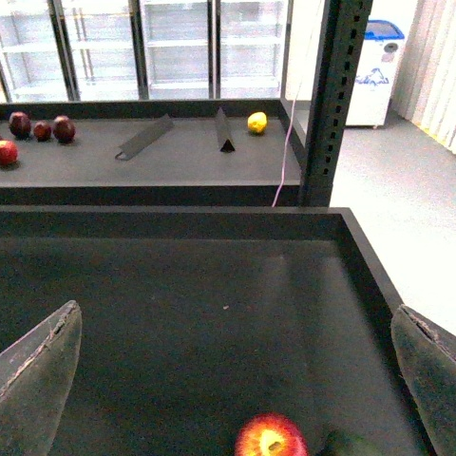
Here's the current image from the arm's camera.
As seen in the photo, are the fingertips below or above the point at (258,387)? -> above
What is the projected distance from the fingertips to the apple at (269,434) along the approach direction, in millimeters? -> 167 mm
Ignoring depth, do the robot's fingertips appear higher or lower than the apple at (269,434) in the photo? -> higher
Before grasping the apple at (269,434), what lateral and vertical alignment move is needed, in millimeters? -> 61 mm right and 323 mm down
